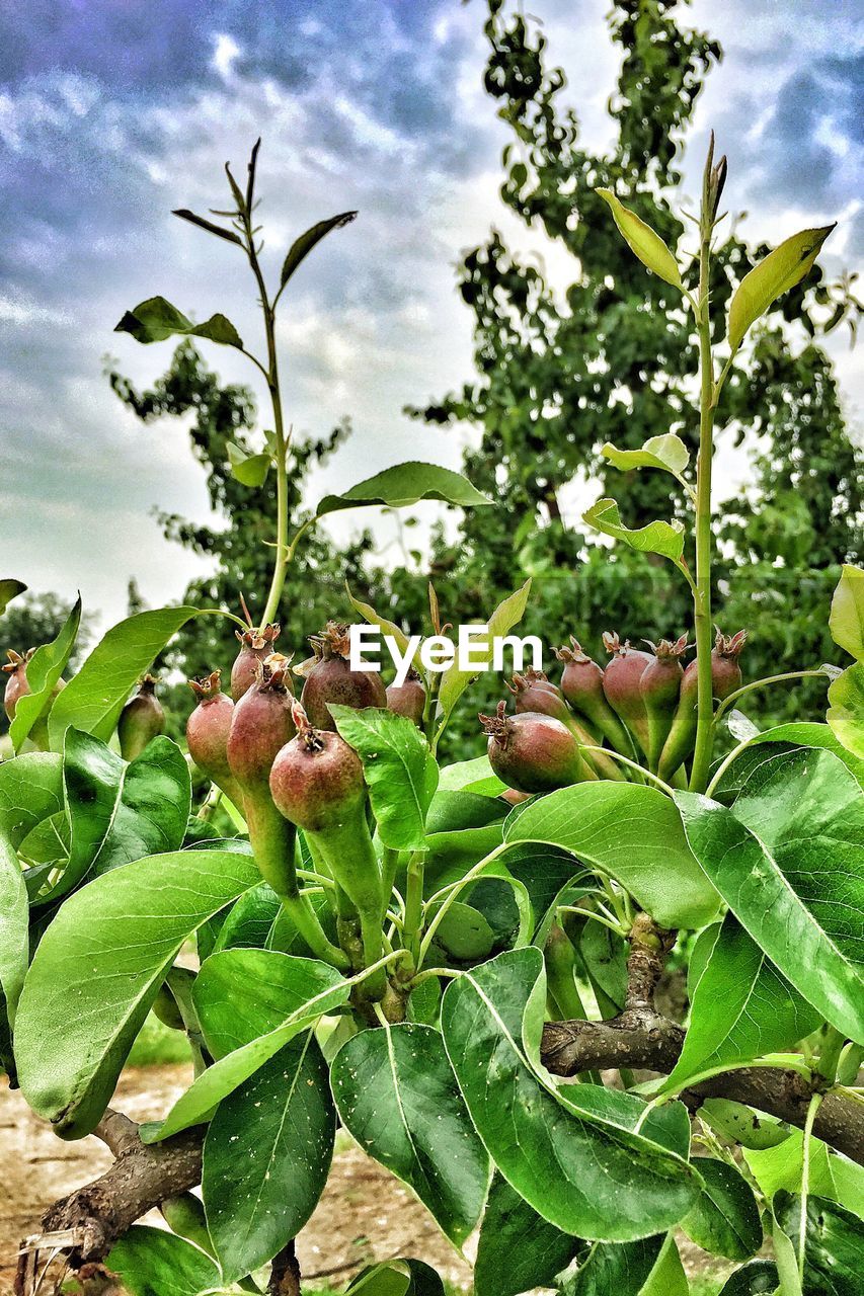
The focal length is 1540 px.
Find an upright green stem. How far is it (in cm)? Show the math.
Position in the image: (706, 519)
Edge pixels: (701, 790), (706, 204)
Span in the image = √((706 − 701)² + (790 − 204)²) = 586 px
Physical span ≈ 14.1 cm
Distance = focal length × physical span / span in the image = 1540 × 14.1 / 586 = 37.1 cm
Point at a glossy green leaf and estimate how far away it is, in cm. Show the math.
Position in the image: (540, 1118)
Edge pixels: (454, 982), (638, 1236)
Span in the image = √((638 − 454)² + (1236 − 982)²) = 314 px
Physical span ≈ 6.1 cm
Distance = focal length × physical span / span in the image = 1540 × 6.1 / 314 = 29.9 cm
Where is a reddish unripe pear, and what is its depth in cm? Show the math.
Position in the image: (691, 700)
Edge pixels: (659, 774), (739, 630)
Span in the image = √((739 − 659)² + (774 − 630)²) = 165 px
Physical span ≈ 4.3 cm
Distance = focal length × physical span / span in the image = 1540 × 4.3 / 165 = 40.1 cm
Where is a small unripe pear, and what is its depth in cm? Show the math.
Position in the image: (212, 734)
Edge pixels: (204, 676), (240, 809)
Span in the image = √((240 − 204)² + (809 − 676)²) = 138 px
Physical span ≈ 3.1 cm
Distance = focal length × physical span / span in the image = 1540 × 3.1 / 138 = 34.6 cm
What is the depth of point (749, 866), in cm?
32.9
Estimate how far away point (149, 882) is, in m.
0.333
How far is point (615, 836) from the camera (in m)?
0.339
